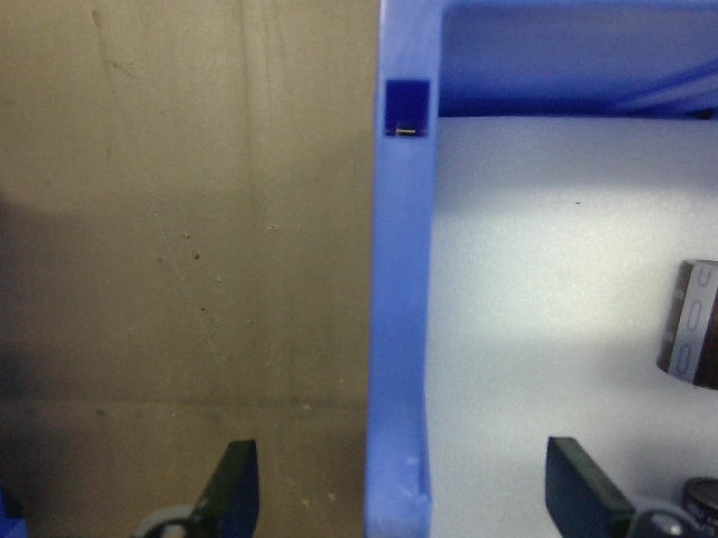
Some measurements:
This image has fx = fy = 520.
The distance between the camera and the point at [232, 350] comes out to 25.7 cm.
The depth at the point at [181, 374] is 26.1 cm.
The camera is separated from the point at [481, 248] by 23.8 cm.
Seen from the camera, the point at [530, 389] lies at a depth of 24.9 cm.
